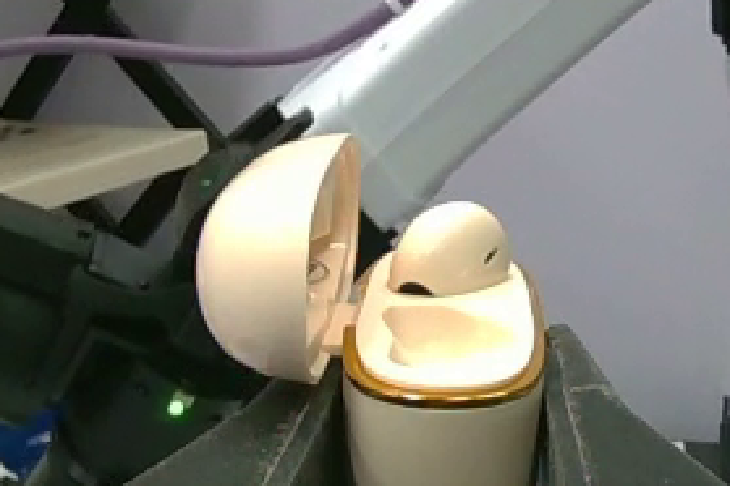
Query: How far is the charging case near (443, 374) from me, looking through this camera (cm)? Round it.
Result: Roughly 11cm from the viewpoint.
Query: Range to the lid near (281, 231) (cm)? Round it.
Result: 11cm.
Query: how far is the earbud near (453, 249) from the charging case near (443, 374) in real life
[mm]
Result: roughly 19mm
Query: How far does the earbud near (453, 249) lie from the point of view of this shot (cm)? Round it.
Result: About 13cm.
